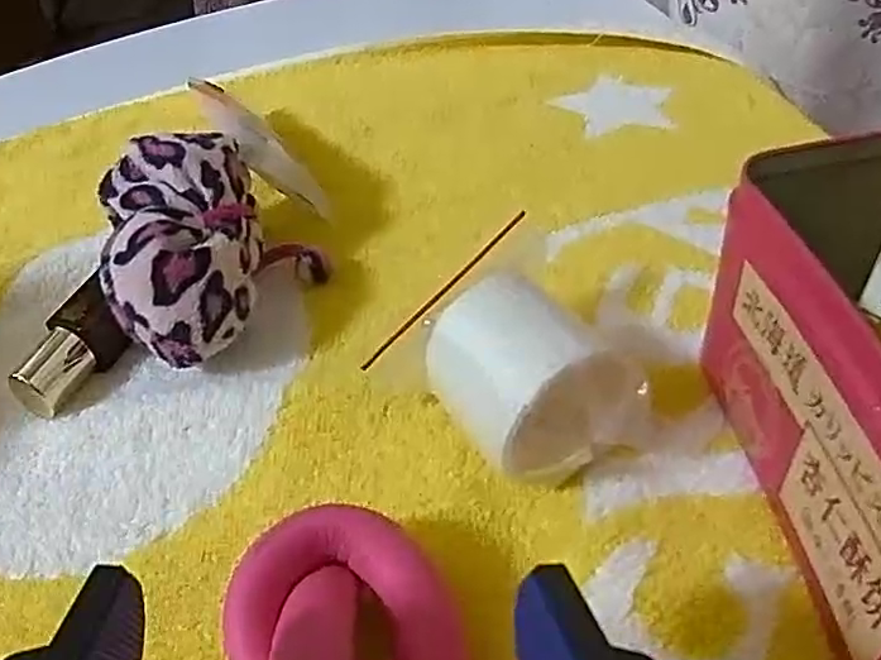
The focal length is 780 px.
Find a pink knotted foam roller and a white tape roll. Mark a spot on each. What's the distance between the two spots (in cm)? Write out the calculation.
Pink knotted foam roller: at (344, 658), depth ≈ 13.7 cm
White tape roll: at (521, 373), depth ≈ 16.1 cm
Gap across the image ≈ 6.5 cm
Depth gap = 16.1 - 13.7 = 2.4 cm
Straight-line distance = sqrt(gap across the image^2 + depth gap^2) = sqrt(6.5^2 + 2.4^2) = 6.9 cm
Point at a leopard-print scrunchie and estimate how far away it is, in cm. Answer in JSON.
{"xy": [180, 253], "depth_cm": 21.2}
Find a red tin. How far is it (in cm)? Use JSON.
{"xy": [824, 430], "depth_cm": 13.1}
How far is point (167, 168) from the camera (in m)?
0.23
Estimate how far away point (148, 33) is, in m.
0.51
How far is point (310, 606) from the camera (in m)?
0.15
